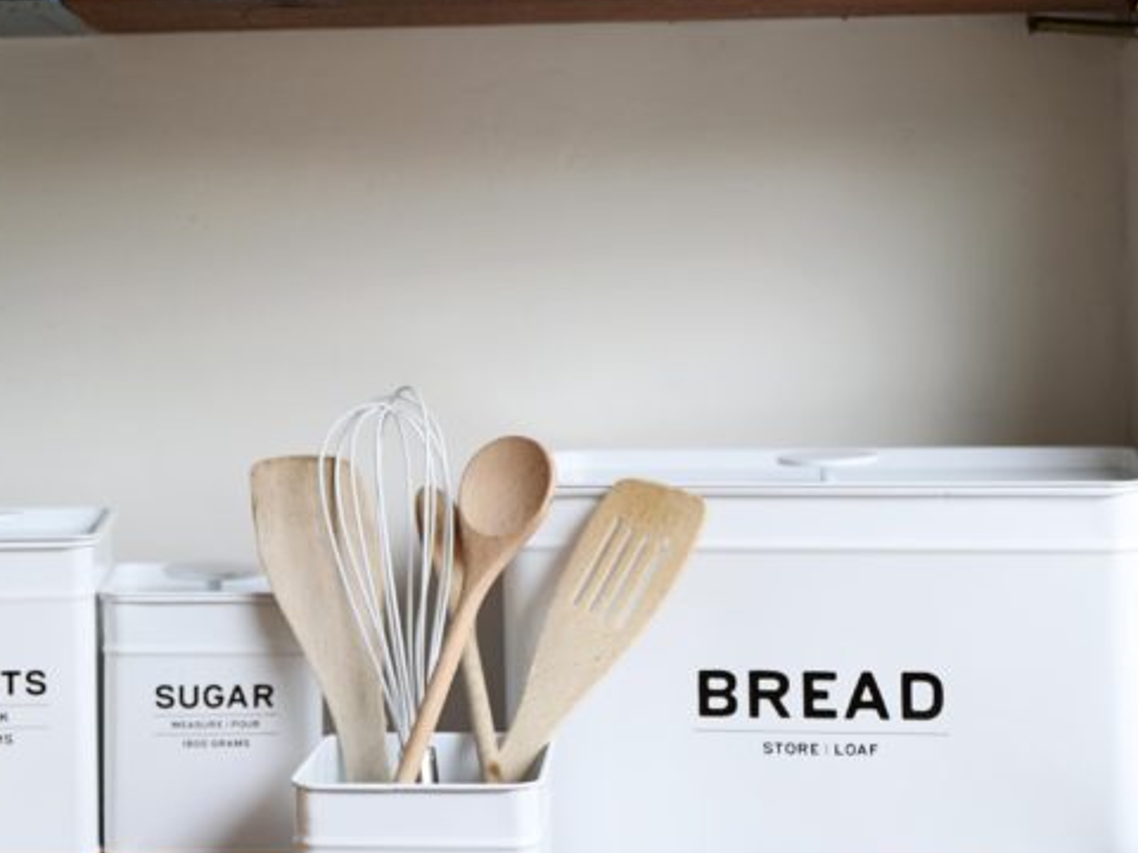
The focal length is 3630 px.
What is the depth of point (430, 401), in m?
2.036
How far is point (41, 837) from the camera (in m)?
1.871
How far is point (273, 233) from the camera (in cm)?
203.6
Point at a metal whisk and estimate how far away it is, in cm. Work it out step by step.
Location: (392, 539)
Opposite edges: (382, 396), (408, 735)
Apparent size = sqrt((408 - 382)^2 + (735 - 396)^2) = 340 px
True size ≈ 18.0 cm
Distance = focal length * true size / apparent size = 3630 * 18.0 / 340 = 192.2 cm
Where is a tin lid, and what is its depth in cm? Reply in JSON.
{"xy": [868, 470], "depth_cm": 195.7}
